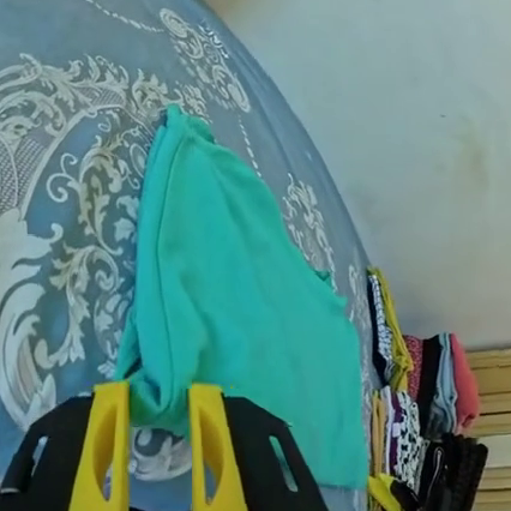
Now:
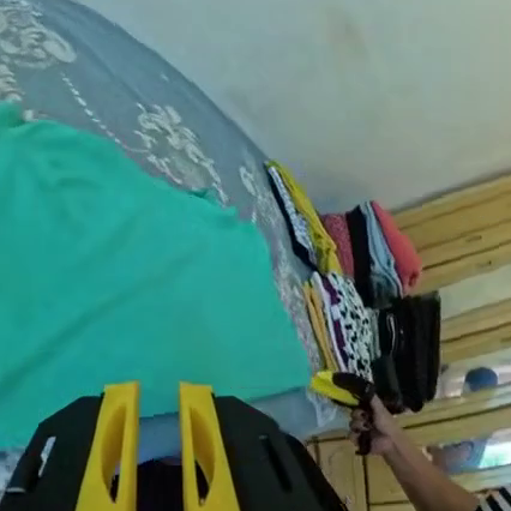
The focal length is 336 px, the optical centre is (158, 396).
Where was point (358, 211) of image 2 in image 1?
[435, 340]
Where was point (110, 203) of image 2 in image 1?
[264, 254]
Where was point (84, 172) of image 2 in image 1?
[252, 216]
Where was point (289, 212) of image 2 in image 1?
[378, 322]
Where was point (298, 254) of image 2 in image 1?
[375, 365]
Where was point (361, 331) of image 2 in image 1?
[413, 456]
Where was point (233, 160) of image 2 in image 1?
[346, 255]
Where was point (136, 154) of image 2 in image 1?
[282, 218]
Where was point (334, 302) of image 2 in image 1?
[397, 420]
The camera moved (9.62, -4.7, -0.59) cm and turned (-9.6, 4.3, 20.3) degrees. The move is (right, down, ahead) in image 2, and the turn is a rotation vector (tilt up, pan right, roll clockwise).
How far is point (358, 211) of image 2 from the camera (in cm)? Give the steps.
Same point in image 1: (435, 340)
Lens distortion: too large to triangulate
Estimated depth ≈ 142.8 cm
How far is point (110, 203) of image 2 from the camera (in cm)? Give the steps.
Same point in image 1: (264, 254)
Lens distortion: too large to triangulate
Estimated depth ≈ 43.4 cm
